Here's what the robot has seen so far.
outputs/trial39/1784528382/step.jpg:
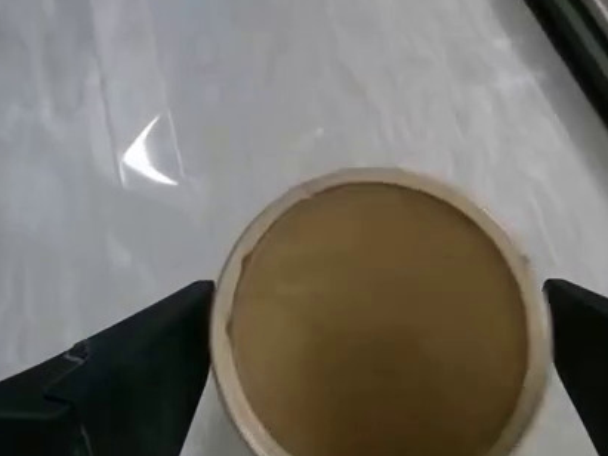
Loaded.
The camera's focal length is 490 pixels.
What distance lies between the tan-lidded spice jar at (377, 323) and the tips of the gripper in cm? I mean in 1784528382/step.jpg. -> ~1.4 centimetres
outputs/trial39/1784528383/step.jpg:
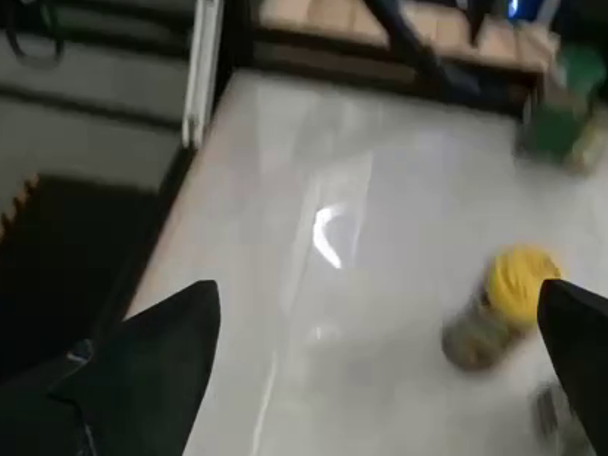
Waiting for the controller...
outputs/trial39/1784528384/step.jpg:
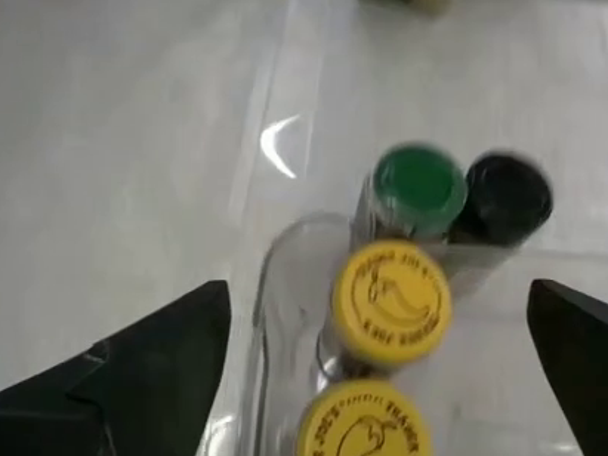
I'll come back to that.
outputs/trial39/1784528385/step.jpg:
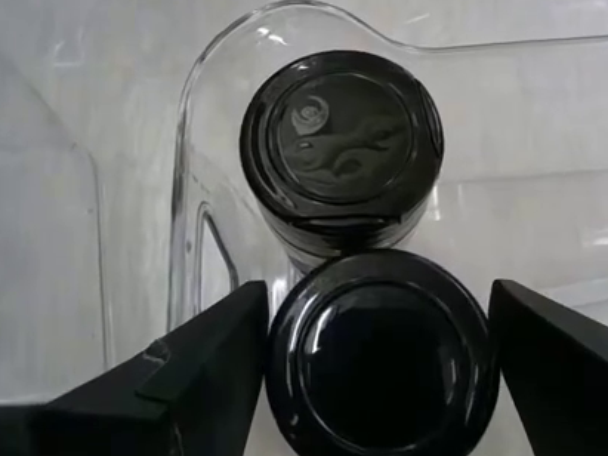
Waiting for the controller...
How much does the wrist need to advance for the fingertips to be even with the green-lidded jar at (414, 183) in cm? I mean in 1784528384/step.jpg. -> ~12.1 centimetres
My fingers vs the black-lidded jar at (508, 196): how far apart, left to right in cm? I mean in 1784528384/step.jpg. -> right 6.7 centimetres
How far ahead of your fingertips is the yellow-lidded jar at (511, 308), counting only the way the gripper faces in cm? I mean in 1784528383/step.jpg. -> ~14.2 centimetres
